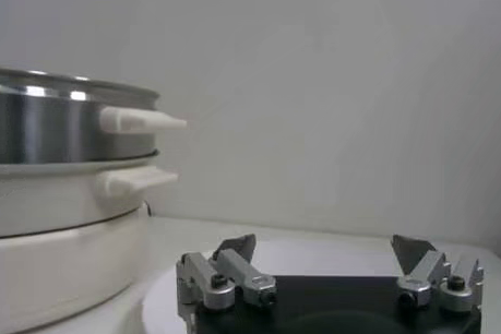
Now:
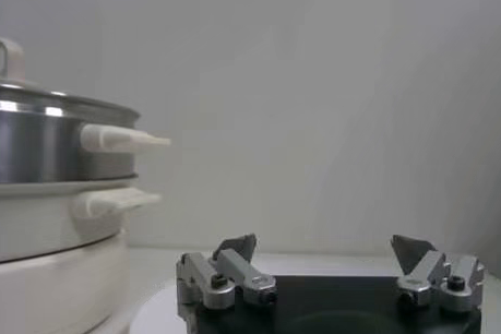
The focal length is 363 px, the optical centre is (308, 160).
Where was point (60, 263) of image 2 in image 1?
[82, 237]
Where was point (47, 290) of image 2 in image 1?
[71, 261]
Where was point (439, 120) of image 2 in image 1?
[467, 105]
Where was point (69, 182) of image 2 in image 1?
[89, 162]
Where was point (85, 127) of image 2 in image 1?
[104, 110]
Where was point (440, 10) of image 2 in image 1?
out of view
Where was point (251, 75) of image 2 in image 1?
[275, 53]
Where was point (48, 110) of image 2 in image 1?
[72, 95]
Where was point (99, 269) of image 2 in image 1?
[119, 242]
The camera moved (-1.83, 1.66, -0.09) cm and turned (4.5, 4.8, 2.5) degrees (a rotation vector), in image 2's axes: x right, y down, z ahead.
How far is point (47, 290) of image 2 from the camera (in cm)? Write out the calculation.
Same point in image 1: (71, 261)
Lens distortion: small
Without the rotation = (71, 261) rotated by (-4.5, -4.8, -2.5) degrees = (23, 312)
Disparity in x = 23 - 47 = -24 px
Pixels from centre = 23 - 308 = -285 px
Depth = (focal length · move right - pixels from centre · move ahead) / disparity = (363 · (-1.83) - (-285) · (-0.09)) / (-24) = (-664.29 - 25.65) / (-24) = -689.94 / (-24) = 28.7 cm
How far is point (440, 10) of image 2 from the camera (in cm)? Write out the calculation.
Same point in image 1: out of view, so can't triangulate
Estimated depth ≈ 68.1 cm
